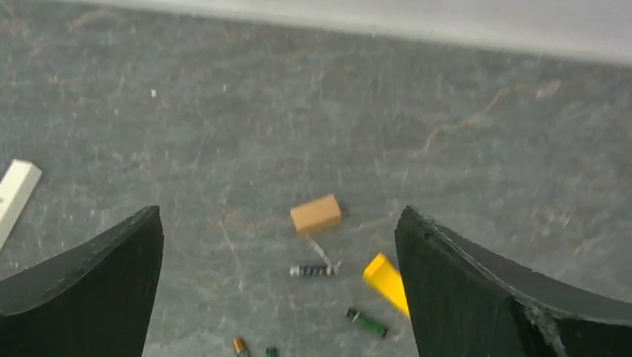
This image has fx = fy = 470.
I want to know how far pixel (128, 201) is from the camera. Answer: 54.0 centimeters.
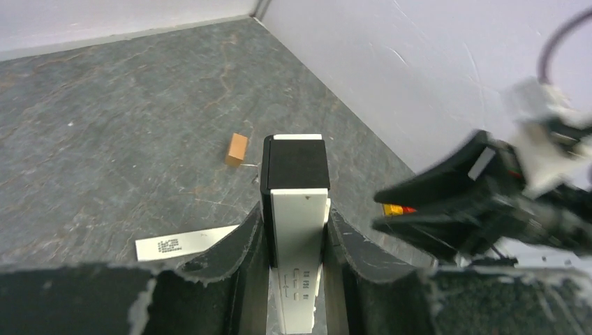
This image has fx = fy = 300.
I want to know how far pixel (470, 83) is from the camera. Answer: 65.0 centimeters.
